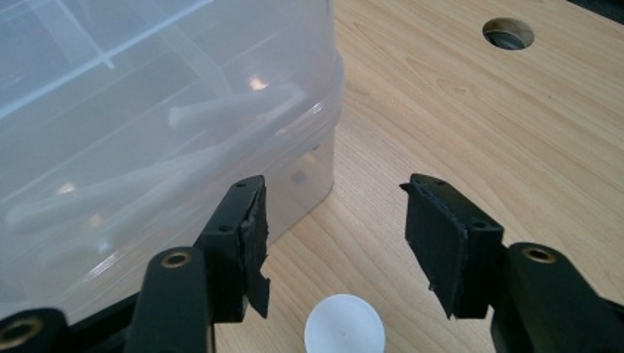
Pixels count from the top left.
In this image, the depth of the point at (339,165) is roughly 26.5 cm.
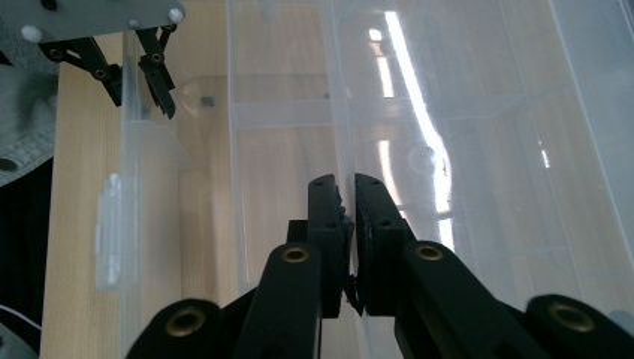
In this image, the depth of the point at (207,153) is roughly 29.7 cm.
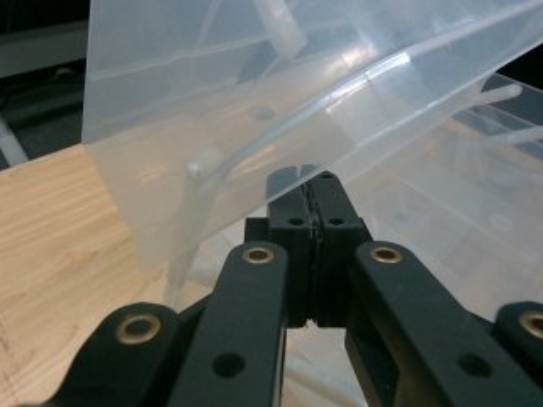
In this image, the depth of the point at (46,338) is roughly 28.9 cm.
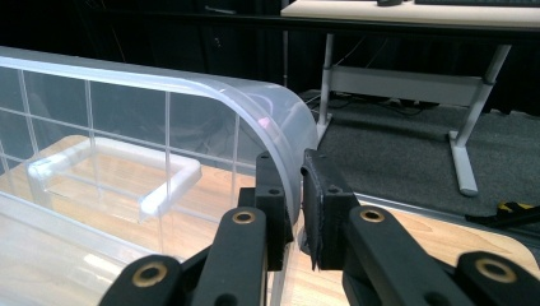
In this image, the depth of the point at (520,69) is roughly 159.5 cm.
